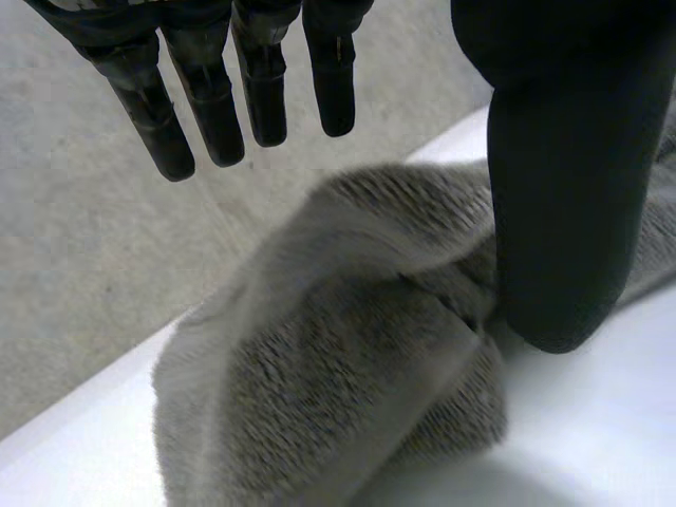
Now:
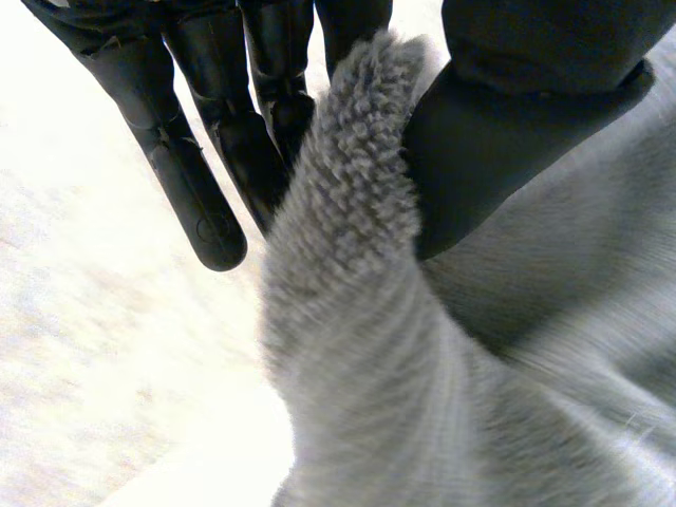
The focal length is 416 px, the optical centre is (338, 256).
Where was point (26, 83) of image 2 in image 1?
out of view
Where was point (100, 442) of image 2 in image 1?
[72, 329]
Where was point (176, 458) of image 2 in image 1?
[144, 344]
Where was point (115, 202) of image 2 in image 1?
[63, 102]
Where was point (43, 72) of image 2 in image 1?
out of view
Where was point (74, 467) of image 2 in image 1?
[49, 350]
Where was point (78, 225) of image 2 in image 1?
[26, 125]
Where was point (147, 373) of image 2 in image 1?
[110, 269]
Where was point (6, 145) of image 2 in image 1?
out of view
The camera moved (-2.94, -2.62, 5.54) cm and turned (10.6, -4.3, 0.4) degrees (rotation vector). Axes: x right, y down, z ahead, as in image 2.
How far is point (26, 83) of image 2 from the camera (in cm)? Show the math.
In image 1: out of view, so can't triangulate
Depth ≈ 59.3 cm
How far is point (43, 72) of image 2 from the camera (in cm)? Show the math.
In image 1: out of view, so can't triangulate
Depth ≈ 60.3 cm
